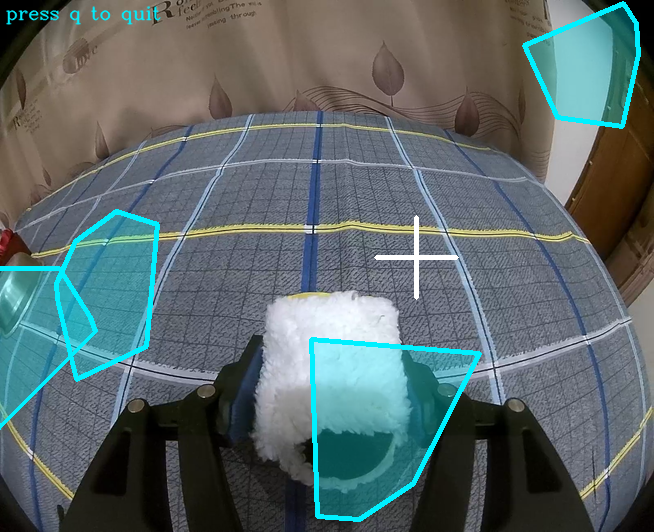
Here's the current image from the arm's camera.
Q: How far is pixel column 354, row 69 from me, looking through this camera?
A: 284 mm
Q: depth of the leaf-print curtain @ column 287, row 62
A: 267 mm
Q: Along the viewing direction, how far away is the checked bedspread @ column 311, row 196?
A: 204 mm
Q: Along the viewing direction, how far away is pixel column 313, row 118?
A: 318 mm
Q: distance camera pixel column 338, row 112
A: 330 mm
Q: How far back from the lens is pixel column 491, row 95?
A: 280 mm
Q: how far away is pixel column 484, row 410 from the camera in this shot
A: 65 mm
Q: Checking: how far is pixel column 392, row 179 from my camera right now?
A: 226 mm
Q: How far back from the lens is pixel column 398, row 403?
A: 76 mm
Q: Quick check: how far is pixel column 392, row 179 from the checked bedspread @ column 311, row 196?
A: 85 mm
